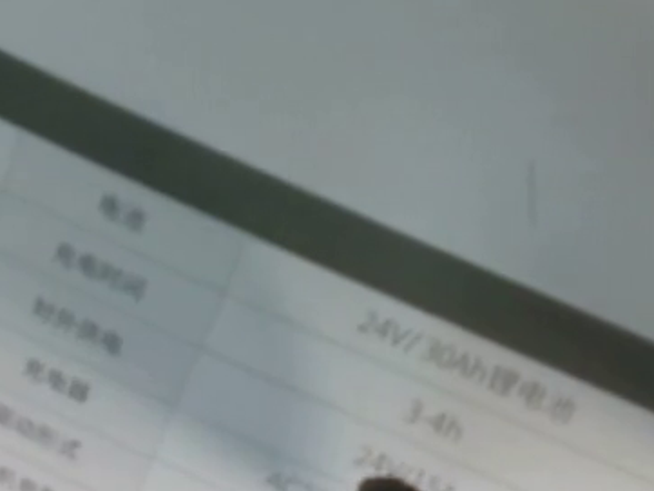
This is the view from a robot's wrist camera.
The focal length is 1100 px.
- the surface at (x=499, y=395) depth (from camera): 14.4 centimeters.
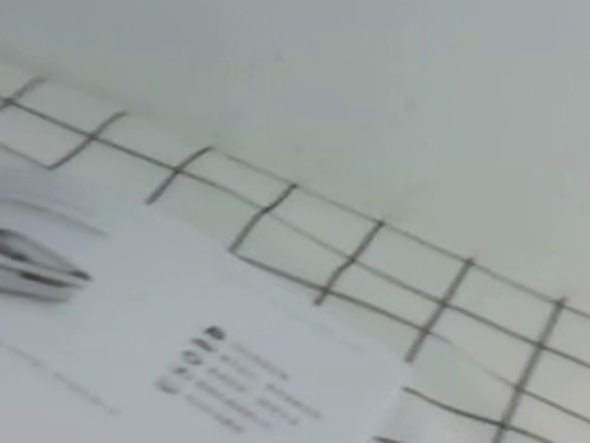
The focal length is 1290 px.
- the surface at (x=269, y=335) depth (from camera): 50.6 centimeters.
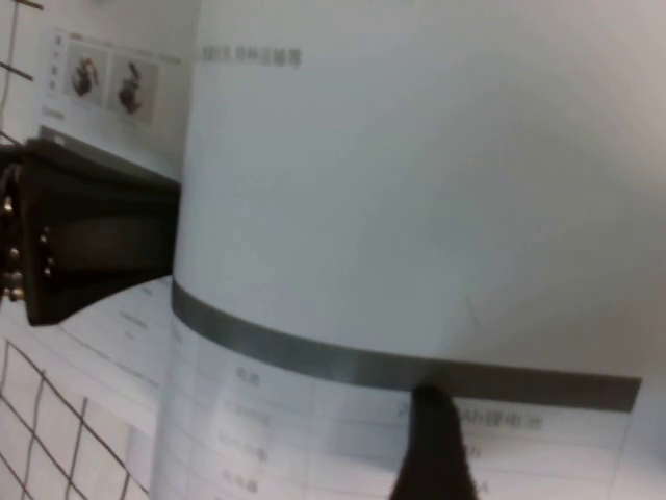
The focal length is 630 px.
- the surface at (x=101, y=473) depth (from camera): 33.0 centimeters.
